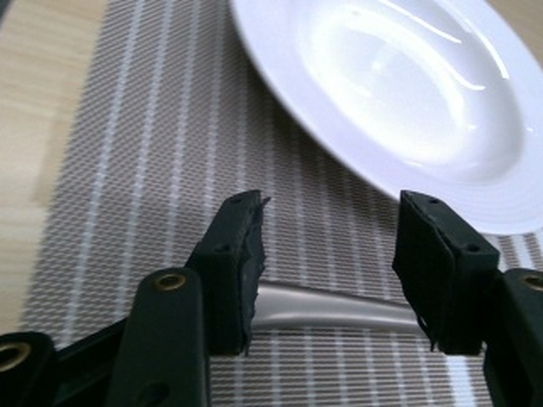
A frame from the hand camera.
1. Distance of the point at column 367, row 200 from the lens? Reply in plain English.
Looks like 17.2 centimetres.
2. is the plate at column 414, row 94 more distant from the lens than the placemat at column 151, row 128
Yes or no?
Yes.
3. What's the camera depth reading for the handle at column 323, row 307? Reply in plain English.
About 13.5 centimetres from the camera.
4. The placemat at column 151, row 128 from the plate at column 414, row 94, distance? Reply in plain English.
The distance is about 15.4 centimetres.
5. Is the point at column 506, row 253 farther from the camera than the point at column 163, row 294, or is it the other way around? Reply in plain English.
It's the point at column 506, row 253.
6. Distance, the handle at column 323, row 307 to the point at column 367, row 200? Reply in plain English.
Looks like 6.0 centimetres.
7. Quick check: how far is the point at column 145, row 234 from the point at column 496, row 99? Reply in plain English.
Somewhere around 21.9 centimetres.
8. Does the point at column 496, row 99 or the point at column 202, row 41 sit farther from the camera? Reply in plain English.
The point at column 496, row 99, I'd say.
